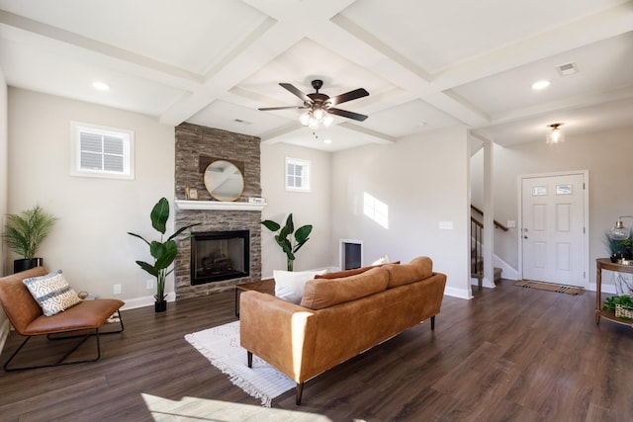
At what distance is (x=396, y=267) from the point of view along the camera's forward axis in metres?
2.94

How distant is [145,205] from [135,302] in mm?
1430

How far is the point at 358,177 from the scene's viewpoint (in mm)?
6590

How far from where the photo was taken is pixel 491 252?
217 inches

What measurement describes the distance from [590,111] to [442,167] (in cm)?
203

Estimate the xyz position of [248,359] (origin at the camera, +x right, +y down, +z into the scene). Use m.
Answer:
(-0.60, 1.30, 2.67)

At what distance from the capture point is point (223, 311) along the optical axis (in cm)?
422

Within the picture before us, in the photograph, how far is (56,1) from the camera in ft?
7.14

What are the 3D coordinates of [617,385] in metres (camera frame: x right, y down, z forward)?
(2.36, 1.37, 2.37)

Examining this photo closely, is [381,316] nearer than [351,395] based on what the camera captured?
No

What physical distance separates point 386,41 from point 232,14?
4.26 ft

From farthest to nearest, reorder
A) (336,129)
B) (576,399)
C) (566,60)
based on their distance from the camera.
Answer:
(336,129) > (566,60) > (576,399)

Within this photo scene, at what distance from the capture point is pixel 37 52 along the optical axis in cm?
283

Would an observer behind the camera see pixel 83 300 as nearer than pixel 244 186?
Yes

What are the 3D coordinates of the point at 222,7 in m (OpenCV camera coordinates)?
(-0.70, -1.52, 2.26)

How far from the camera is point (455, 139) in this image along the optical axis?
4992mm

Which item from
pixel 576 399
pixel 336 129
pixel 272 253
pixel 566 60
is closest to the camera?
pixel 576 399

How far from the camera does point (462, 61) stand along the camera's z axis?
9.91ft

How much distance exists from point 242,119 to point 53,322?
3379 mm

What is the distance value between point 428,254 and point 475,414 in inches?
137

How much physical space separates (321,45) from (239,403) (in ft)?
9.70

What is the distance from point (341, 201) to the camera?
6973mm
